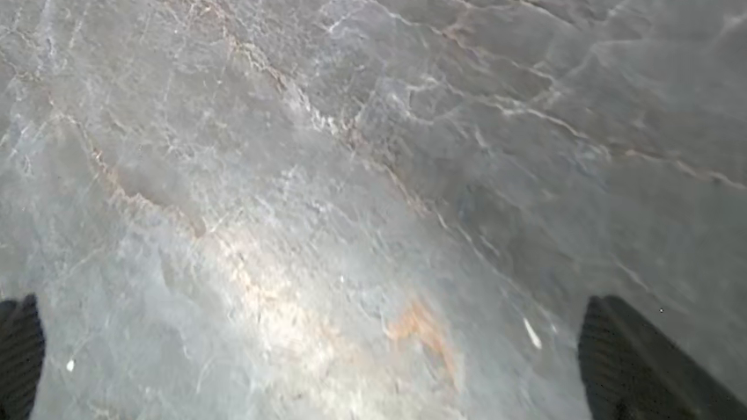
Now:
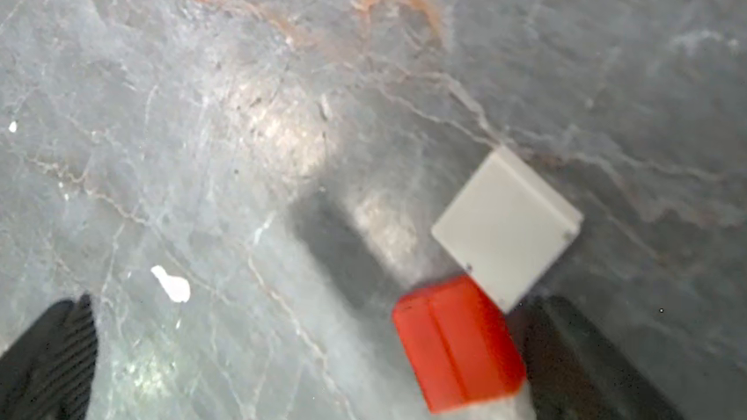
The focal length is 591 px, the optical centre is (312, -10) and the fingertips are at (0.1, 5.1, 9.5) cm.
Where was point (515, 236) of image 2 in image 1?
out of view
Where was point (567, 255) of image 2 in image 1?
out of view
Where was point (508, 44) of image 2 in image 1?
[507, 398]
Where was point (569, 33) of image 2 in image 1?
[552, 401]
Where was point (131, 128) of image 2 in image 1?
[183, 394]
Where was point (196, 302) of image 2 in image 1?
out of view
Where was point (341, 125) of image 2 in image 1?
out of view
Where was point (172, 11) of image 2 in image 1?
[231, 297]
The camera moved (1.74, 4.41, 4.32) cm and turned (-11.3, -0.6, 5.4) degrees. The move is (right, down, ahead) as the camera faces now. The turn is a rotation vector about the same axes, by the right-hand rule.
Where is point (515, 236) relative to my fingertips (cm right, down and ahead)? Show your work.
Match in image 1: out of view, so can't triangulate
Estimated depth ~ 9.7 cm
Right of the camera ~ 3.3 cm
Down from the camera ~ 3.8 cm
Offset = (right, down, depth) - fingertips = (3.3, 3.8, 9.7) - (0.1, 5.1, 9.5) = (3.2, -1.3, 0.2) cm
Would the fingertips close on that exact spot? maybe
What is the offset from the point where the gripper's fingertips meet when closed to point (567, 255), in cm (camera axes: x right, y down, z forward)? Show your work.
Match in image 1: out of view, so can't triangulate
Estimated depth ~ 9.5 cm
Right of the camera ~ 4.1 cm
Down from the camera ~ 4.0 cm
Offset = (right, down, depth) - fingertips = (4.1, 4.0, 9.5) - (0.1, 5.1, 9.5) = (4.0, -1.1, 0.0) cm
Would the fingertips close on that exact spot? maybe
